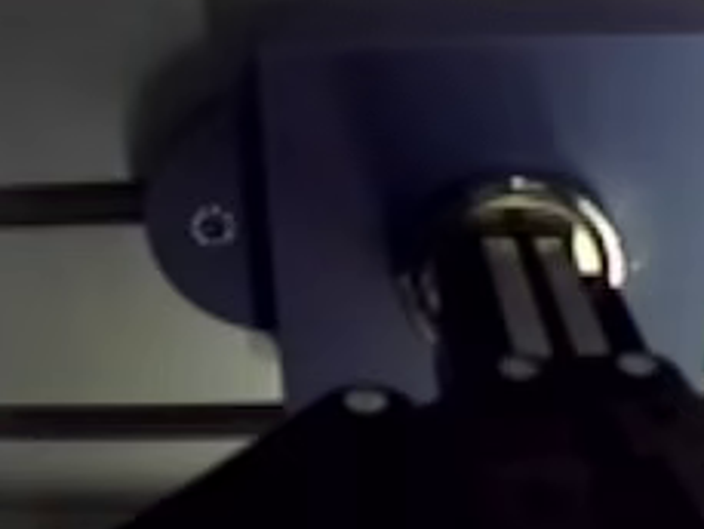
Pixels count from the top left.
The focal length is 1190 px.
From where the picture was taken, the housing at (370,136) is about 7in away.
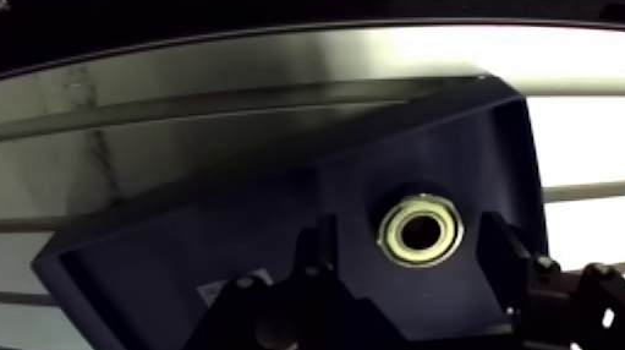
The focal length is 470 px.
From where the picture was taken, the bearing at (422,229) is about 7in away.
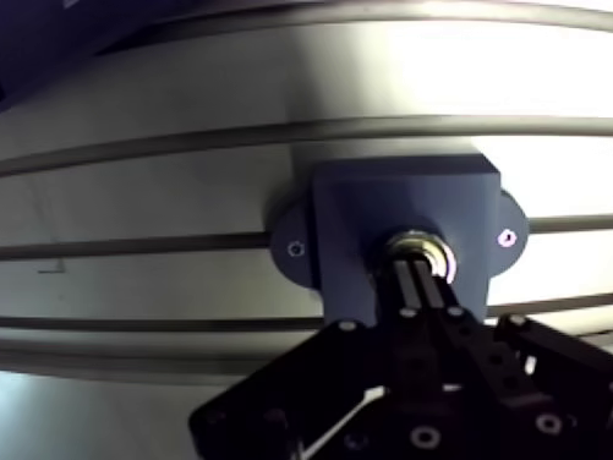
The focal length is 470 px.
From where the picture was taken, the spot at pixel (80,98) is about 7in away.
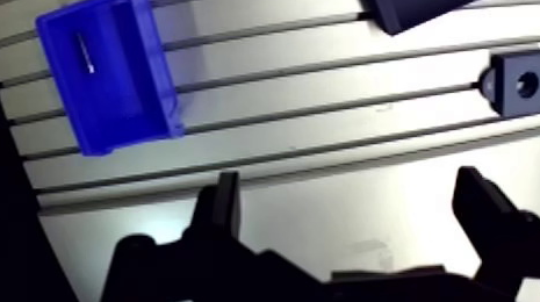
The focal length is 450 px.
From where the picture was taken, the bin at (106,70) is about 18in away.
